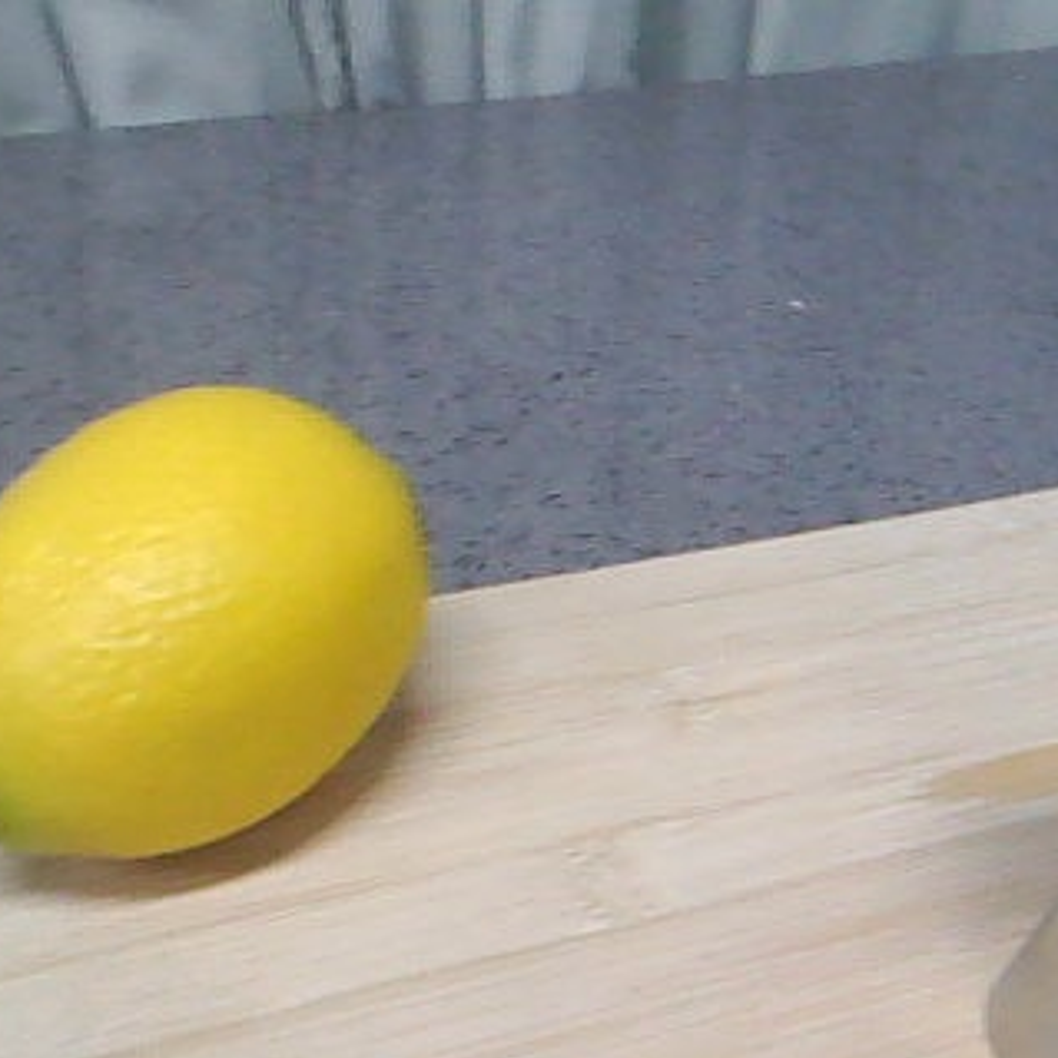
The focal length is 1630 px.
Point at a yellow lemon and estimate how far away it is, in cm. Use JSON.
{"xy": [180, 615], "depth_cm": 23.8}
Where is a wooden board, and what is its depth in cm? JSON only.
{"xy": [592, 996], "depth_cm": 25.4}
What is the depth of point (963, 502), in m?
0.41
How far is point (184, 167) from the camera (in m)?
0.54
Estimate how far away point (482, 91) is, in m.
0.61
